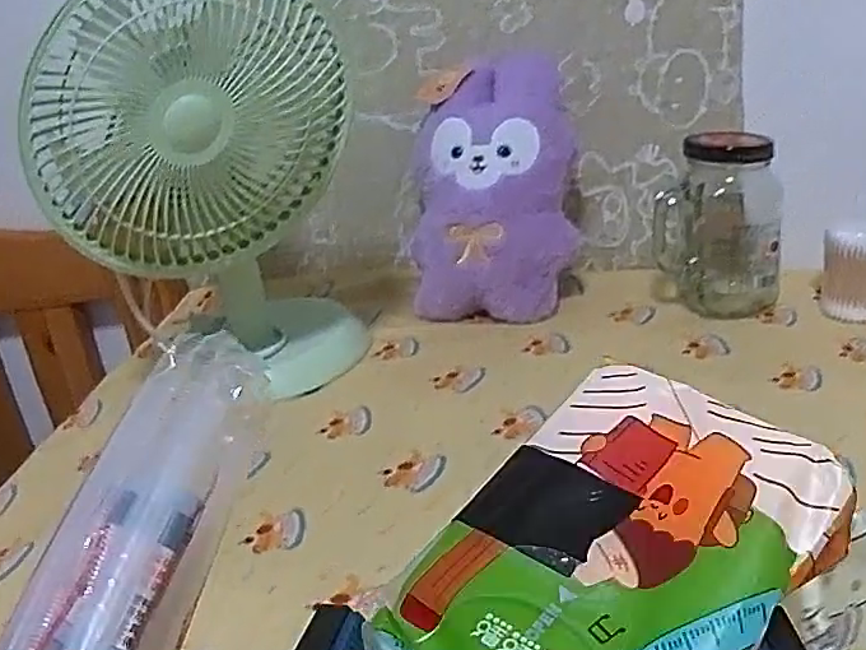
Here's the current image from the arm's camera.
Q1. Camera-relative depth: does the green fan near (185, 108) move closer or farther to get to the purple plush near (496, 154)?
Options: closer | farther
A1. farther

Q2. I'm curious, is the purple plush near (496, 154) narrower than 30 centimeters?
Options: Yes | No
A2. Yes

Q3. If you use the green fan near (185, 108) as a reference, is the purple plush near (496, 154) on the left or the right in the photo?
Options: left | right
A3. right

